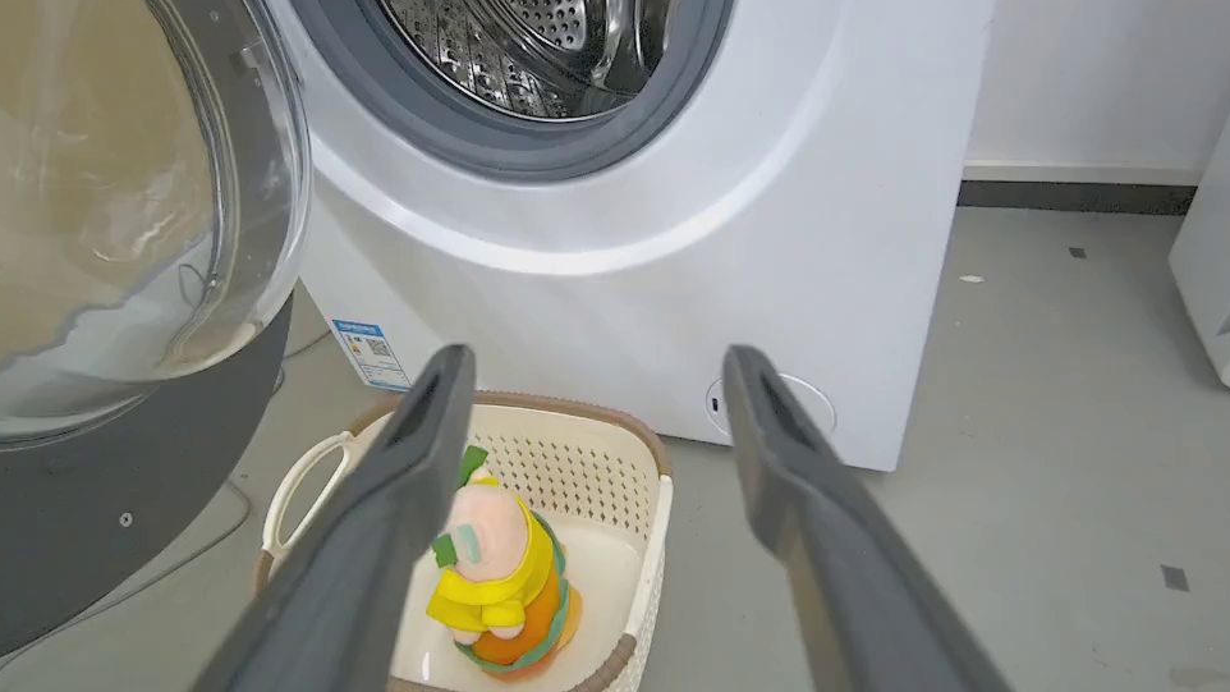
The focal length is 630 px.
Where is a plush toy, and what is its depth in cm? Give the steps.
Position in the image: (506, 604)
Edges: (435, 618), (545, 523)
Apparent size = sqrt((545 - 435)^2 + (618 - 523)^2) = 145 px
Real size: about 10.6 cm
Distance = focal length * real size / apparent size = 630 * 10.6 / 145 = 46.1 cm
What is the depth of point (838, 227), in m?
0.421
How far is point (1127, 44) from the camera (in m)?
0.692
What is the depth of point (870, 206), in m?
0.405
